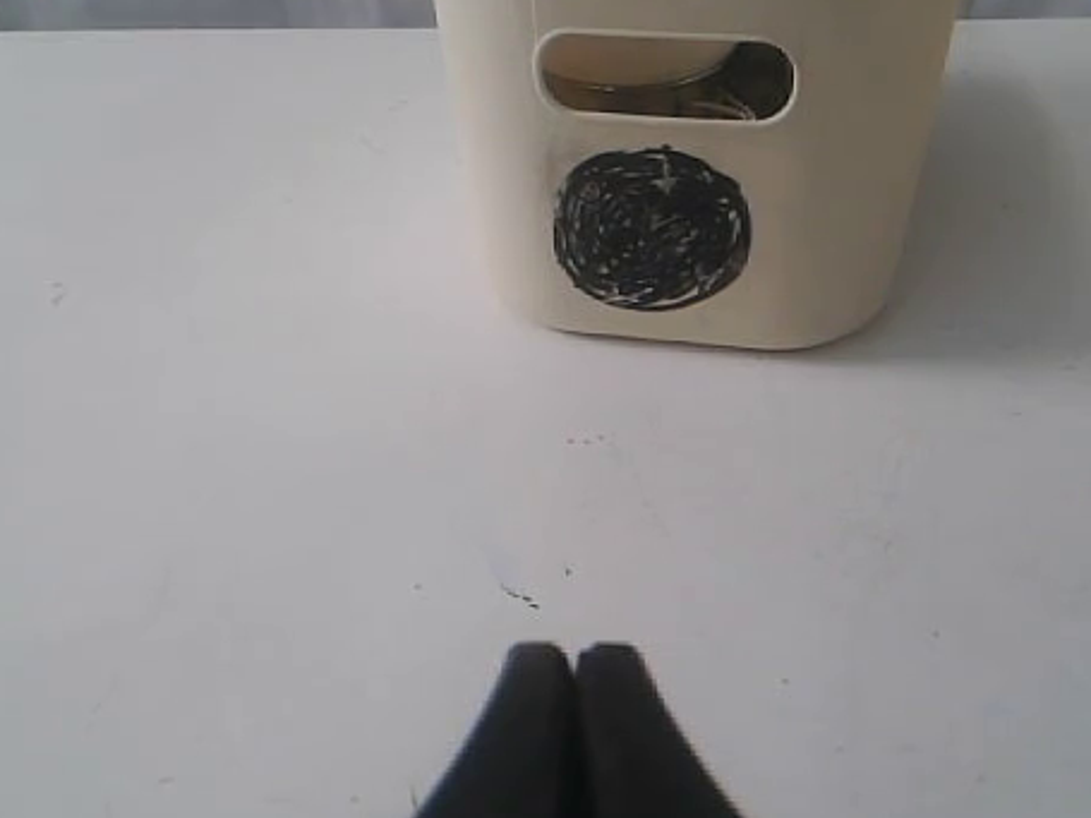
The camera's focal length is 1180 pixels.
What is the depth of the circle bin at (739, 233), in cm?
37.8
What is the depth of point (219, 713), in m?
0.307
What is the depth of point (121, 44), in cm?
68.9
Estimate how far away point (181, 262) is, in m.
0.492
